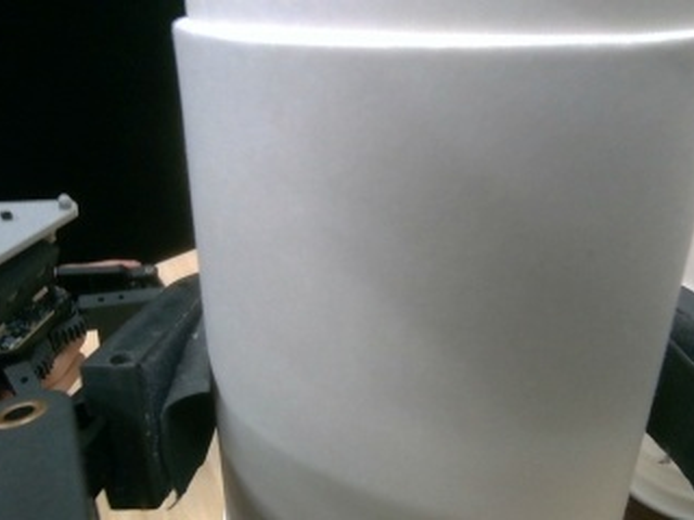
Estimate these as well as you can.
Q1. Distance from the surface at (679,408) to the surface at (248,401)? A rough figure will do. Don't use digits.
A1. sixty-six millimetres

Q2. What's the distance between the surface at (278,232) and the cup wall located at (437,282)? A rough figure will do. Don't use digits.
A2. seventeen millimetres

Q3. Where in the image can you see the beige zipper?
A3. no beige zipper in view

